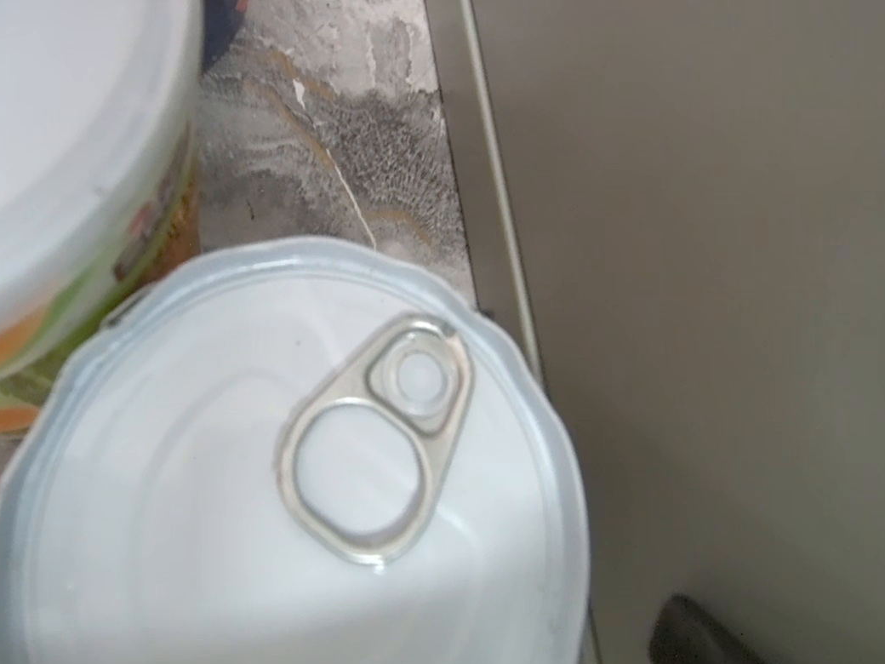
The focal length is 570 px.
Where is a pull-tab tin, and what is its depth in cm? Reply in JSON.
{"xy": [407, 375], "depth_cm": 8.0}
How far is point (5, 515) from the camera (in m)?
0.064
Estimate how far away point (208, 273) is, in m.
0.074
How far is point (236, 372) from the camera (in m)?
0.074
